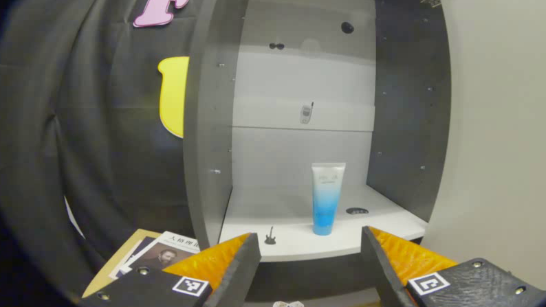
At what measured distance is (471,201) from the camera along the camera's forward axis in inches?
8.52

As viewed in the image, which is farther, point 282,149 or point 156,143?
point 156,143

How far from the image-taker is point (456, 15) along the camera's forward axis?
0.190 metres

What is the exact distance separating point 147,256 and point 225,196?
1.189 feet

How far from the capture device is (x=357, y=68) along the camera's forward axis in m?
0.512

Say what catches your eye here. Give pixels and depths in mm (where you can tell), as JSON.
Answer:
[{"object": "printed booklet", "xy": [161, 253], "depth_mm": 510}, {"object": "door", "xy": [529, 110]}, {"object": "blue-and-white tube", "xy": [326, 198], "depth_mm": 318}]

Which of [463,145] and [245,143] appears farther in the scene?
[245,143]

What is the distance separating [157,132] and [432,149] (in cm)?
78.0

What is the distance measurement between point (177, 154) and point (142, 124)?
181 mm

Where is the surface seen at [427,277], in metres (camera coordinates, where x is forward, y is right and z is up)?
(0.065, 0.064, -0.068)

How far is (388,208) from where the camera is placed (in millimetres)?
411

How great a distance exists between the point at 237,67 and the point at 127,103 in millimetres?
480

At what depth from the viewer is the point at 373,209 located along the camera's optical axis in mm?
414

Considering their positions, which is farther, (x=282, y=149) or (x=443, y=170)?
(x=282, y=149)

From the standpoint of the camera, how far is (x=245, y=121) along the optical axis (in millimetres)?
521

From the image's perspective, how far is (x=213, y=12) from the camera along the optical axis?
0.186 metres

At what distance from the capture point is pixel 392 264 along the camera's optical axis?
0.294ft

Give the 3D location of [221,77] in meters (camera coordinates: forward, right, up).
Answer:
(0.315, -0.083, 0.130)
